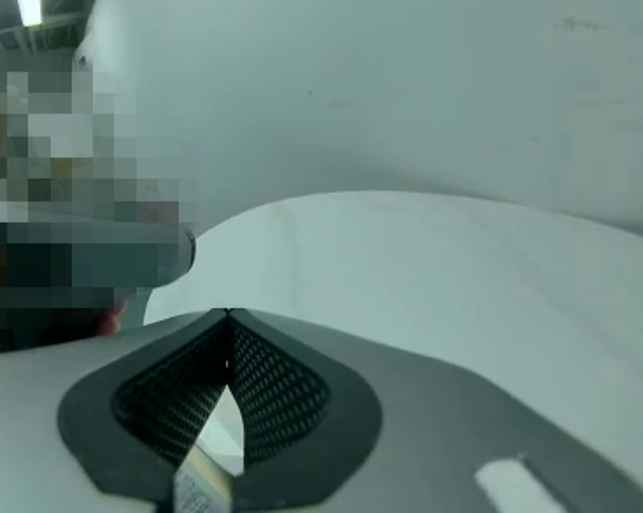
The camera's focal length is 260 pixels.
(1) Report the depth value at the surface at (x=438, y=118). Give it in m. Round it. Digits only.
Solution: 0.49
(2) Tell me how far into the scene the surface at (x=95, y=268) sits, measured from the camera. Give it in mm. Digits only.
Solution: 72
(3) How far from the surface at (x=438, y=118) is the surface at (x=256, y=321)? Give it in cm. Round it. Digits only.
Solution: 55
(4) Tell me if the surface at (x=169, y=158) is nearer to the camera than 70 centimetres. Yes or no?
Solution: no
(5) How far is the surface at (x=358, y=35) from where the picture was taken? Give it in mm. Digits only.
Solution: 464
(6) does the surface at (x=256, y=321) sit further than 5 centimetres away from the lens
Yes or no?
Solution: yes
